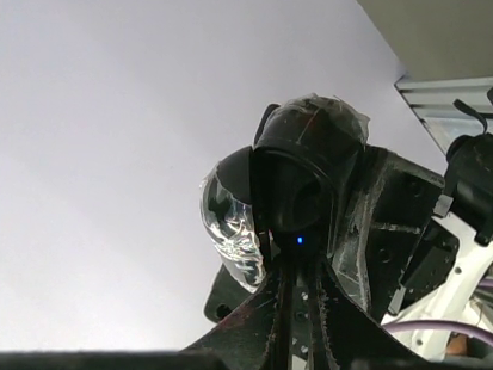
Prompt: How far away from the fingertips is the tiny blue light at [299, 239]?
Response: The tiny blue light at [299, 239] is 0.8 cm away.

